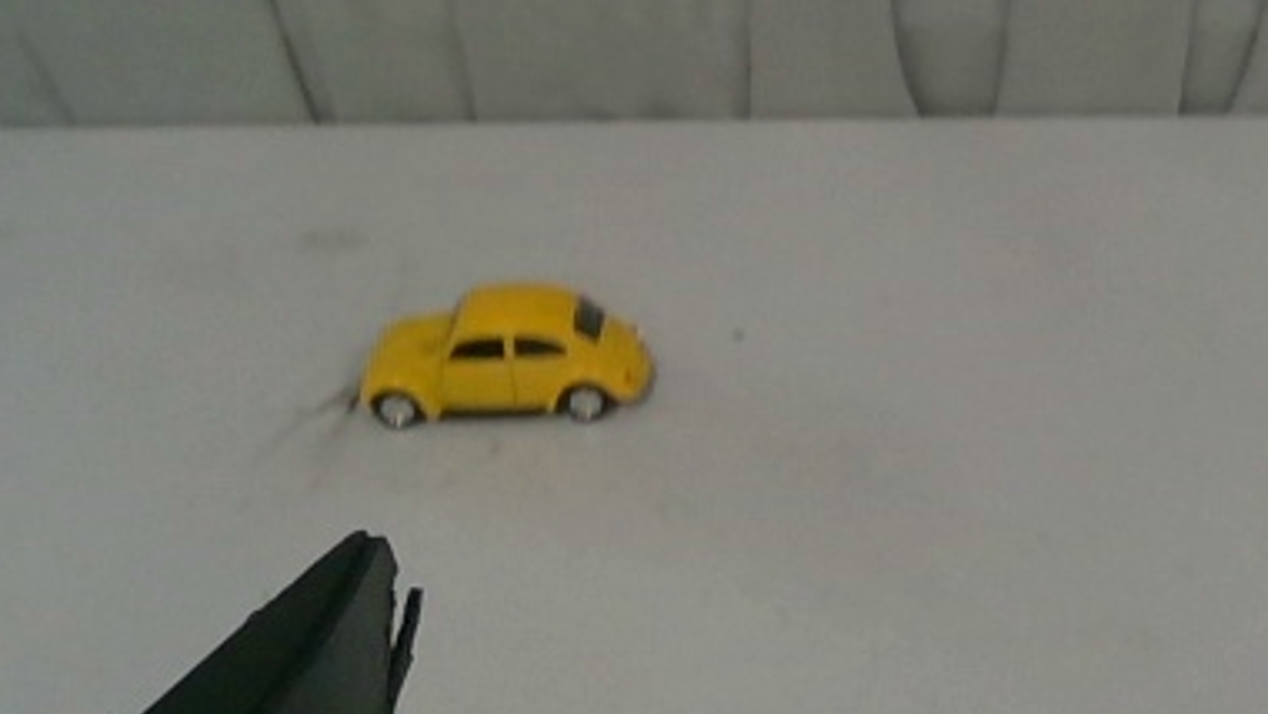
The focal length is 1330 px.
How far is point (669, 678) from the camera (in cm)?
41.6
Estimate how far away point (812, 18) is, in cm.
64.9
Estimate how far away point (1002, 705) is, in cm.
40.6
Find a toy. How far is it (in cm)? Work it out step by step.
Pixel: (522, 345)
Edges: (370, 359), (647, 349)
Span in the image = √((647 − 370)² + (359 − 349)²) = 277 px
Real span ≈ 10.6 cm
Depth = focal length × real span / span in the image = 1330 × 10.6 / 277 = 50.9 cm
